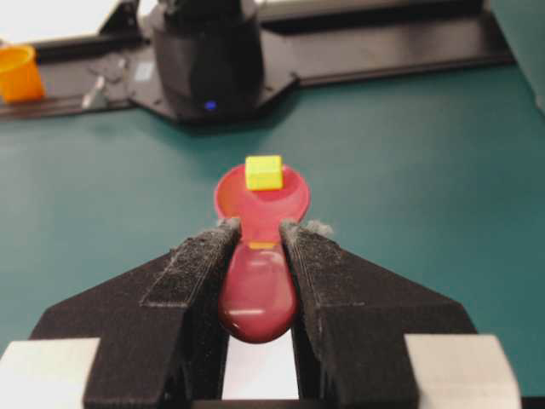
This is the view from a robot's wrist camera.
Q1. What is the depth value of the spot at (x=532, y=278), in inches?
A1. roughly 17.5 in

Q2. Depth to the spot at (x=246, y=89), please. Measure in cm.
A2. roughly 59.7 cm

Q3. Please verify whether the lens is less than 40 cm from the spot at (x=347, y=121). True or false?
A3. false

